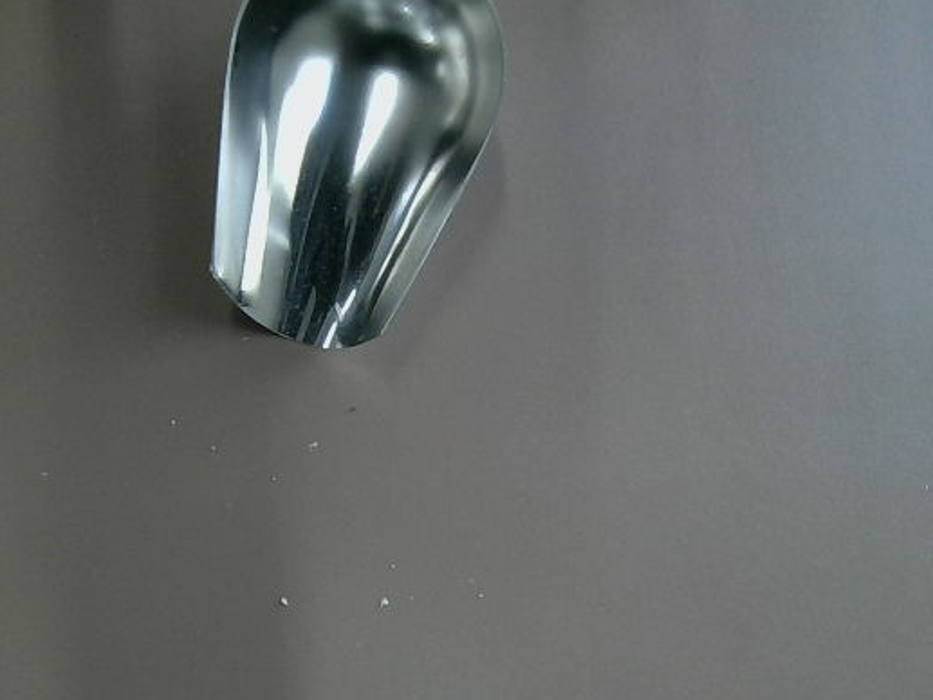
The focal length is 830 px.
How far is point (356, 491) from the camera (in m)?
0.329
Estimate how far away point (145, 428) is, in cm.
32.8
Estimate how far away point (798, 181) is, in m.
0.333
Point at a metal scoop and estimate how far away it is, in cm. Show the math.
Pixel: (351, 152)
Edge pixels: (219, 151), (471, 169)
Span in pixels = √((471 - 219)² + (169 - 151)²) = 253 px
Actual span ≈ 9.2 cm
Depth = focal length × actual span / span in pixels = 830 × 9.2 / 253 = 30.2 cm
